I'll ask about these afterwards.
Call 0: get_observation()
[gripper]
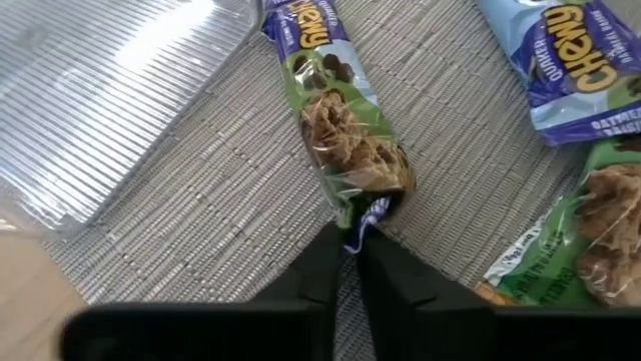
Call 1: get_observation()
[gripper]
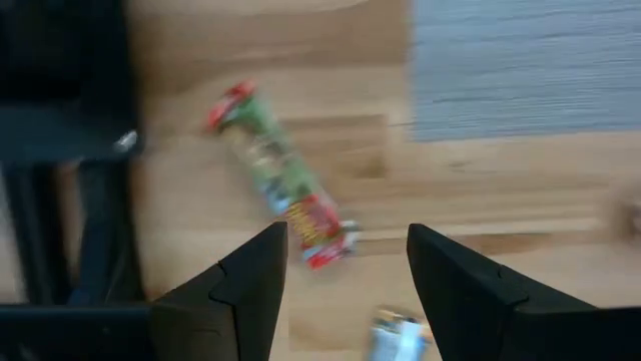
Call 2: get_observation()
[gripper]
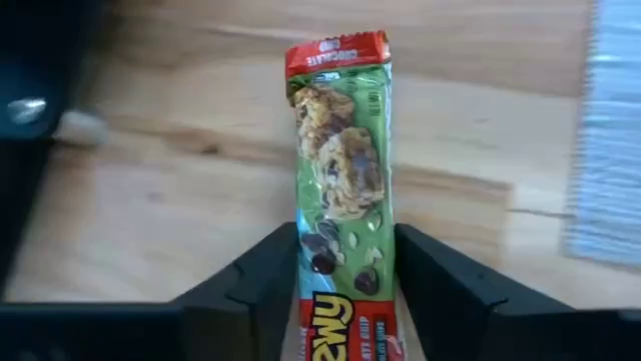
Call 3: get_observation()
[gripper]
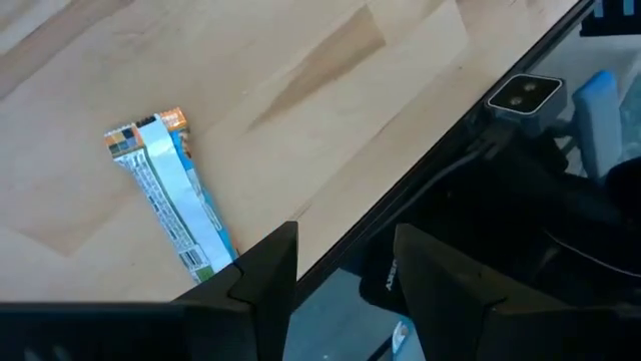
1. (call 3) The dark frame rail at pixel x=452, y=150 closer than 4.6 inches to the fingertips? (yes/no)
No.
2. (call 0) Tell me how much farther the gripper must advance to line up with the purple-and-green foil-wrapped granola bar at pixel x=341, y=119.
The purple-and-green foil-wrapped granola bar at pixel x=341, y=119 lies ahead of the gripper tips, along the gripper axis, by 0.2 inches.
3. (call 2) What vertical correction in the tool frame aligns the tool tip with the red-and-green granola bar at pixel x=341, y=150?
The up/down move of the end effector in its own frame that lines it up with the red-and-green granola bar at pixel x=341, y=150 is 1.3 inches up.
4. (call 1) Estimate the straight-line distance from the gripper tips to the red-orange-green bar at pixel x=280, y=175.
The separation between the fingertips and the red-orange-green bar at pixel x=280, y=175 measures 4.9 inches.
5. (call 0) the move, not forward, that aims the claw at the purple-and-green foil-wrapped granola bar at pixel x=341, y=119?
You point straight at the purple-and-green foil-wrapped granola bar at pixel x=341, y=119 after moving 0.2 inches to the left and 1.6 inches up.
